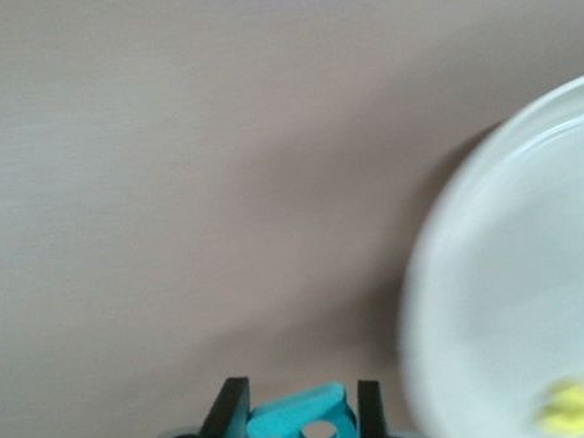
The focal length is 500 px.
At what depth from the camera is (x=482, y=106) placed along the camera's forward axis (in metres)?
0.199

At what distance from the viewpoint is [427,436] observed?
0.144 m

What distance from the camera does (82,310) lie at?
0.210 m

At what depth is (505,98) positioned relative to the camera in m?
0.199

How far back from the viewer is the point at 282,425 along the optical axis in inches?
5.90

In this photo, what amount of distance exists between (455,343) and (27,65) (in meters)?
0.200

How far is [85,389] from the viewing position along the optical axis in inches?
8.46

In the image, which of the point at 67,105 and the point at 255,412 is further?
the point at 67,105

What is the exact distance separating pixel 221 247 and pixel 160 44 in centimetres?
8.2

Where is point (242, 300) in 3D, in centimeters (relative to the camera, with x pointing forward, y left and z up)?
(21.0, 2.0, -3.4)

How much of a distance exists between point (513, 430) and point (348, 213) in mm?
122

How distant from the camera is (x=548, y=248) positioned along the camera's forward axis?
20.1 cm

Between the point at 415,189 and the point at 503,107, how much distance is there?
4.9 centimetres

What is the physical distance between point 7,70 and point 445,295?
189 millimetres

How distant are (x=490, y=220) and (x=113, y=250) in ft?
0.501

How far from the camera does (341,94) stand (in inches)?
7.83

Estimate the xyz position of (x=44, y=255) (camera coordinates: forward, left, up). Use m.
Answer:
(0.207, 0.098, -0.014)

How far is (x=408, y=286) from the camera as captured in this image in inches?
8.24

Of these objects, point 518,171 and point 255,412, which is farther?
point 518,171

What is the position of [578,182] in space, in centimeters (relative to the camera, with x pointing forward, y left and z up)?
(19.7, -11.9, 1.5)
